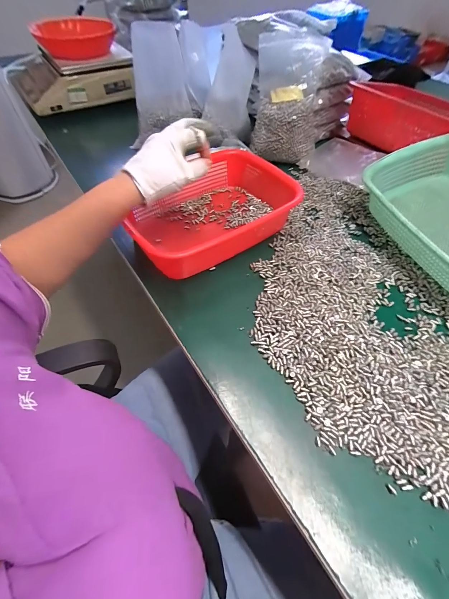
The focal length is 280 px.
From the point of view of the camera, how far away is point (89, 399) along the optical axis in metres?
0.296

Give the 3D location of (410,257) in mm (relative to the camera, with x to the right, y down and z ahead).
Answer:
(309, -69, 460)

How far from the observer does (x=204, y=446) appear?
556 millimetres

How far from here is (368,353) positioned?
0.353 metres

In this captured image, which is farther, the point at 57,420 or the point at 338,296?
the point at 338,296

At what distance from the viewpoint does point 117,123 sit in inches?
33.56

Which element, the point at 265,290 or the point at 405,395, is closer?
the point at 405,395

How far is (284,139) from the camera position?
59.0 cm

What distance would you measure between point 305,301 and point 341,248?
14.1 cm

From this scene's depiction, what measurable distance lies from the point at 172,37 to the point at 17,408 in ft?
2.591

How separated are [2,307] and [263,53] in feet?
2.199

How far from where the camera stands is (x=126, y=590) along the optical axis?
0.203 metres

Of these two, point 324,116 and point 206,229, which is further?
point 324,116

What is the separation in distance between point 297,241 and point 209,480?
0.500 metres

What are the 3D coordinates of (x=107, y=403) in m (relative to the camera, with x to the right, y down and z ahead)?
(-0.130, 0.116, 0.310)

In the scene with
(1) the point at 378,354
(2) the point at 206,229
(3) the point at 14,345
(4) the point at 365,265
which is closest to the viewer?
(3) the point at 14,345

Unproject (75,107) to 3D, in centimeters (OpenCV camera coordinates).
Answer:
(-45.6, -58.5, 84.6)

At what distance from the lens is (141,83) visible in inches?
35.72

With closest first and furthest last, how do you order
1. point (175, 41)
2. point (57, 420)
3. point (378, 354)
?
point (57, 420) → point (378, 354) → point (175, 41)

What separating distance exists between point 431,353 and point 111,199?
17.72 inches

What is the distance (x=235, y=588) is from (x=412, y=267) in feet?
1.719

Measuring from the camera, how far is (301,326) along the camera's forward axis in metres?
0.375

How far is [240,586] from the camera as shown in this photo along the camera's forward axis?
36.8 cm
